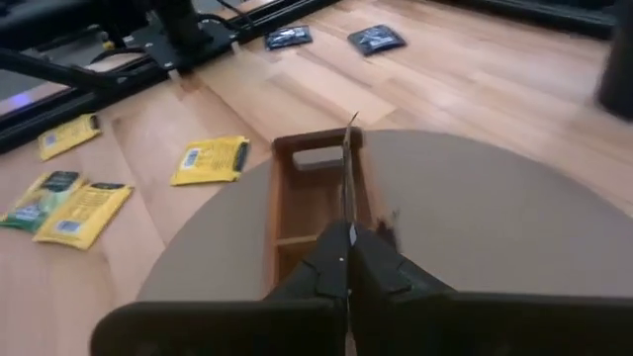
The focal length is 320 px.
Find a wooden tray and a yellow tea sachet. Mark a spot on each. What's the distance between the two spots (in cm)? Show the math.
Wooden tray: pixel (307, 182), depth ≈ 27.1 cm
Yellow tea sachet: pixel (214, 158), depth ≈ 33.6 cm
Difference across the image ≈ 10.2 cm
Depth difference = 33.6 - 27.1 = 6.5 cm
Total distance = sqrt(difference across the image^2 + depth difference^2) = sqrt(10.2^2 + 6.5^2) = 12.1 cm
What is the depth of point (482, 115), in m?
0.327
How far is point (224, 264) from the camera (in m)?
0.254
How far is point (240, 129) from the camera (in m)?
0.374
